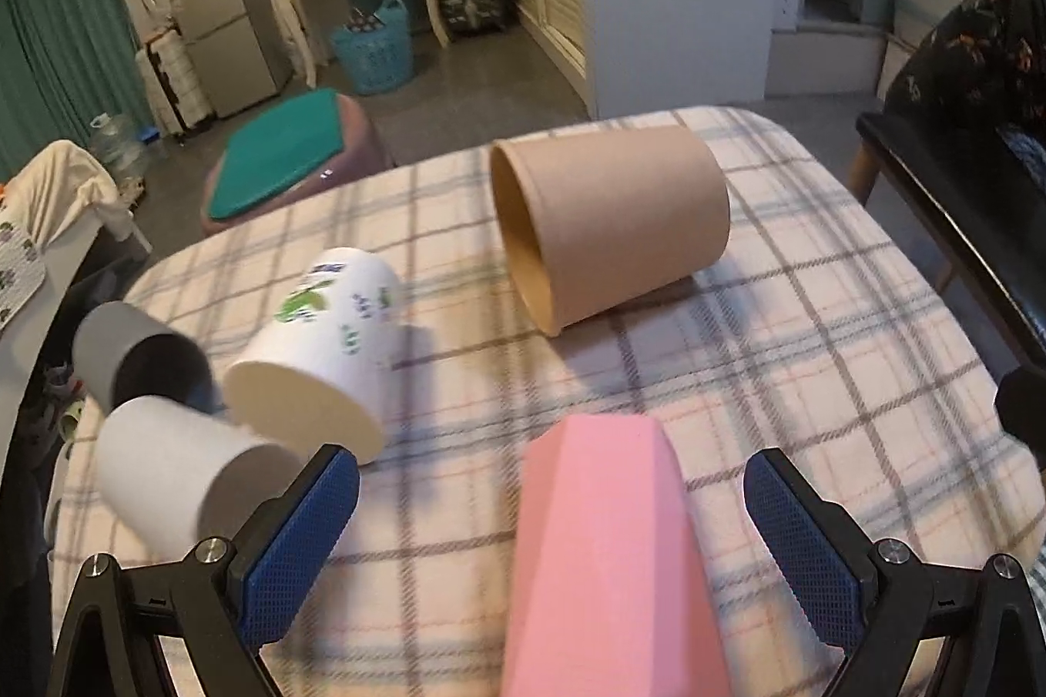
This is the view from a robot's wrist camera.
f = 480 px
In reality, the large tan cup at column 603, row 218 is 7.2 centimeters wide.
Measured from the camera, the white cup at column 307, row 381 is 14.7 centimeters away.
